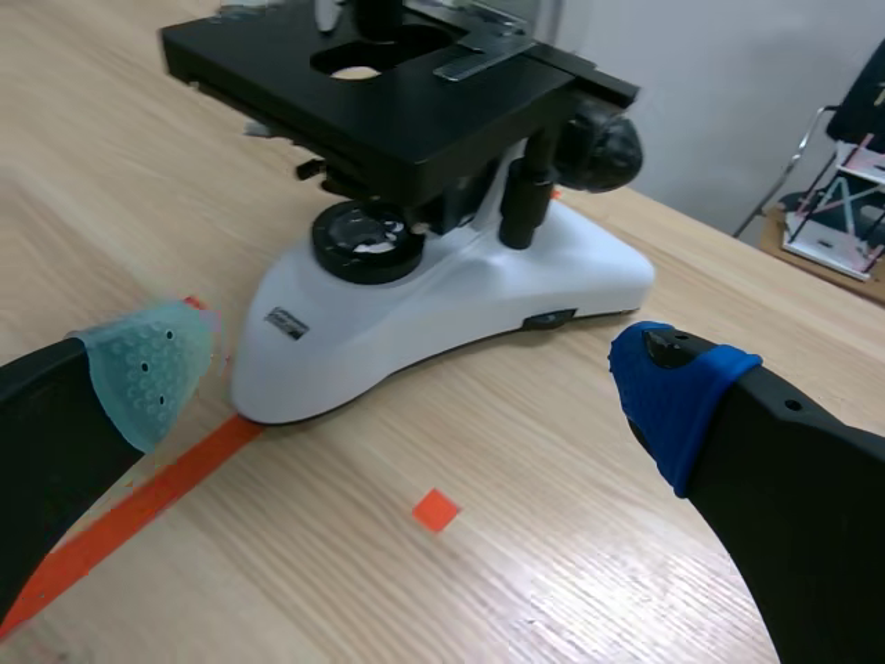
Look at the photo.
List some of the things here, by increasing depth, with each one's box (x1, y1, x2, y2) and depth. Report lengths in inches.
- white and black microscope: [162, 0, 654, 423], 7.5 in
- orange tape strip: [0, 416, 264, 639], 9.7 in
- orange square sticker: [412, 488, 459, 533], 11.3 in

